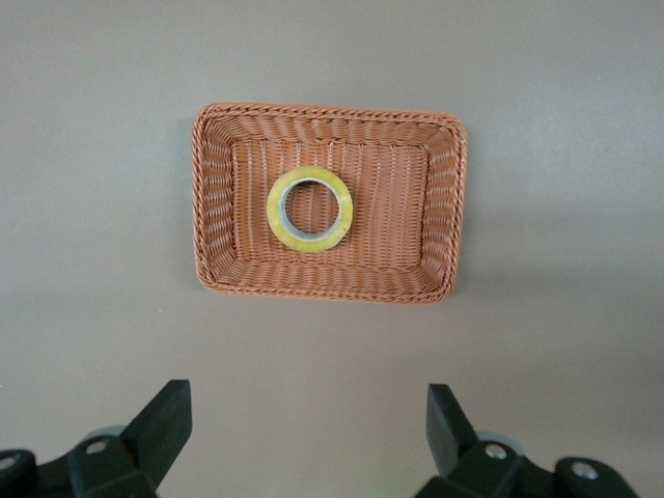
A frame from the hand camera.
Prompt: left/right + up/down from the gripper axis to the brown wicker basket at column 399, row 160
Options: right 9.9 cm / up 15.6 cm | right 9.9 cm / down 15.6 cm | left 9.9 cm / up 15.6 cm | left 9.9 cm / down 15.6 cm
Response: right 9.9 cm / up 15.6 cm

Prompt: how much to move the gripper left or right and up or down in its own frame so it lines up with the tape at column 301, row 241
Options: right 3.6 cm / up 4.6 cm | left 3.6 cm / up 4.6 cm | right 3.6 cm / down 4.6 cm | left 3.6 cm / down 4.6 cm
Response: left 3.6 cm / up 4.6 cm

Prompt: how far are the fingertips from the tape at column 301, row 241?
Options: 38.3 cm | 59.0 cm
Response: 38.3 cm

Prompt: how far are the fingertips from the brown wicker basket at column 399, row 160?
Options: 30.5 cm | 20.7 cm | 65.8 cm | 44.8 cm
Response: 44.8 cm

